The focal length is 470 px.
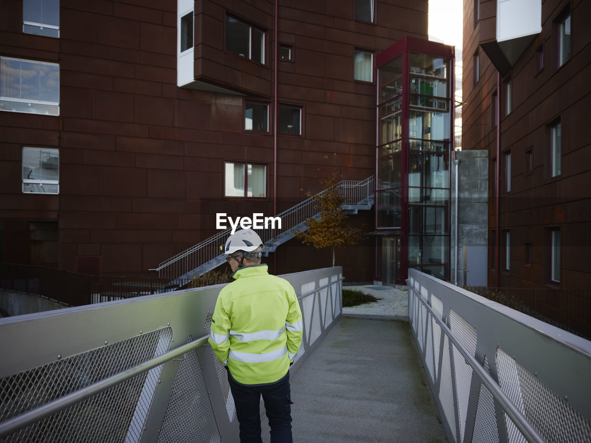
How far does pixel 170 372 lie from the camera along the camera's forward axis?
3431mm

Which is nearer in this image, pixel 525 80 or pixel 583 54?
pixel 583 54

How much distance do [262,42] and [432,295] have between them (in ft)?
59.5

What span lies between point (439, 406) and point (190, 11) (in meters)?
19.0

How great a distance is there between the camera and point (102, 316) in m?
2.74

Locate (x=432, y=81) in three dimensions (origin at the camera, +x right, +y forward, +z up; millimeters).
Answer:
(6708, 23156, 6843)

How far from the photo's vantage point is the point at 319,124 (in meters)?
23.3

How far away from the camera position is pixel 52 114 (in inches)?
757

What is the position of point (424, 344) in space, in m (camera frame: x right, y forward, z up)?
(2.17, 7.94, -2.06)

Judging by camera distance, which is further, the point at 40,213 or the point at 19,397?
the point at 40,213

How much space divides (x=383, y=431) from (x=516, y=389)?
2.85 meters

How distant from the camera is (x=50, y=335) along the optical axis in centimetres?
233

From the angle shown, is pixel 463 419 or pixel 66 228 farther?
pixel 66 228

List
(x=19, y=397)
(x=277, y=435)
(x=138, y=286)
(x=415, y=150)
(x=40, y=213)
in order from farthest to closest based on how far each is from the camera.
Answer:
1. (x=415, y=150)
2. (x=40, y=213)
3. (x=138, y=286)
4. (x=277, y=435)
5. (x=19, y=397)

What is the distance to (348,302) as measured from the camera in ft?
56.0

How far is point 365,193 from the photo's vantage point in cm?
2394

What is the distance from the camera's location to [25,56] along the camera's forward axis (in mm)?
18994

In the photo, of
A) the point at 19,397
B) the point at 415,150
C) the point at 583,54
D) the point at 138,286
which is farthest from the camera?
the point at 415,150

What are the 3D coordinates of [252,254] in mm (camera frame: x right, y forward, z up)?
(-337, 3773, -266)

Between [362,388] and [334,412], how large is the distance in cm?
111

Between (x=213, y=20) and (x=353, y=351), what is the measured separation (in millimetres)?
15756

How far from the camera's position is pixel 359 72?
24532 mm

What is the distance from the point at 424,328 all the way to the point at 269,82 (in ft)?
54.7
